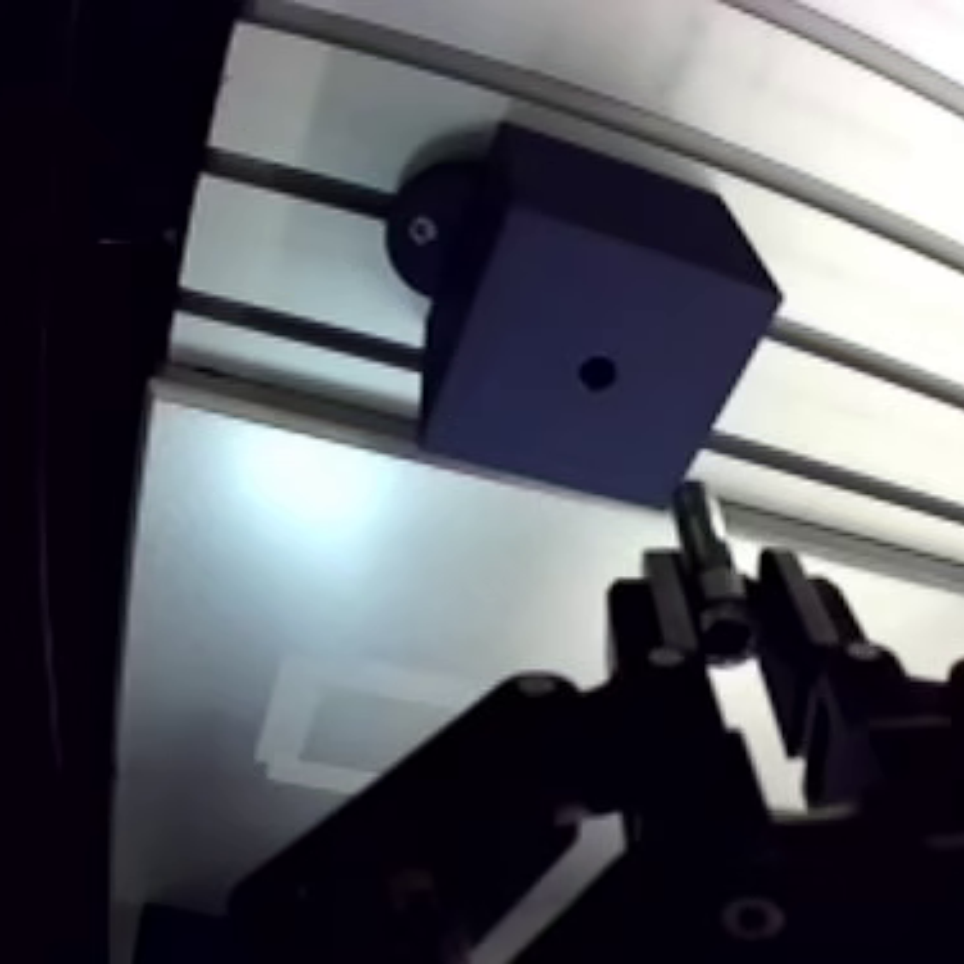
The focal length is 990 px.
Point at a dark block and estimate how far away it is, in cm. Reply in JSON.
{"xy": [608, 296], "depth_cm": 24.0}
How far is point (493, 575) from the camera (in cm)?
37.7
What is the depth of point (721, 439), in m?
0.364
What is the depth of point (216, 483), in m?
0.334
